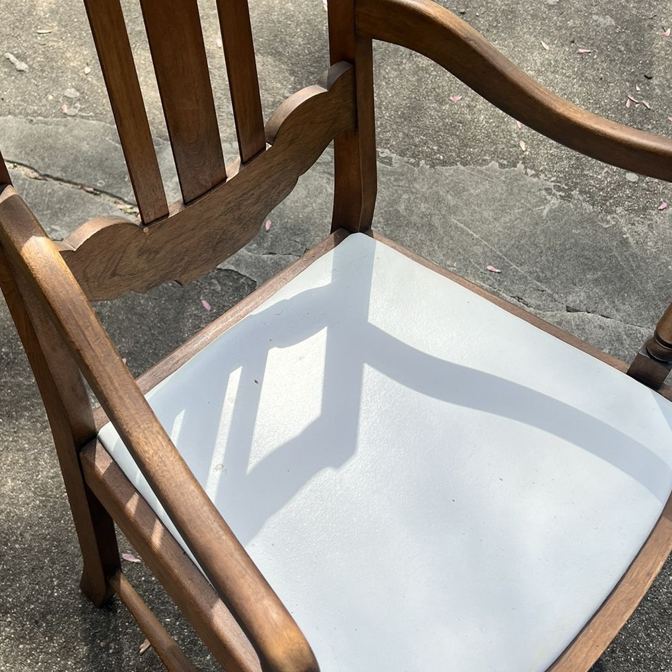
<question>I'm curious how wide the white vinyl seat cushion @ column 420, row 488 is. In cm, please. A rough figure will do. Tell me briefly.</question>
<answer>Approximately 43 centimetres.</answer>
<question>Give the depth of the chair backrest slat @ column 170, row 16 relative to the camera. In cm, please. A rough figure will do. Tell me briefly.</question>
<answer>Looks like 106 centimetres.</answer>
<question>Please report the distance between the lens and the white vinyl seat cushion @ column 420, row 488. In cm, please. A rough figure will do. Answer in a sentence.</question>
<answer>It's about 113 centimetres away.</answer>
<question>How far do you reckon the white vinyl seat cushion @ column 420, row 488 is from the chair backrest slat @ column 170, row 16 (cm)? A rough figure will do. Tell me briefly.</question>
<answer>Straight line: 48 centimetres.</answer>
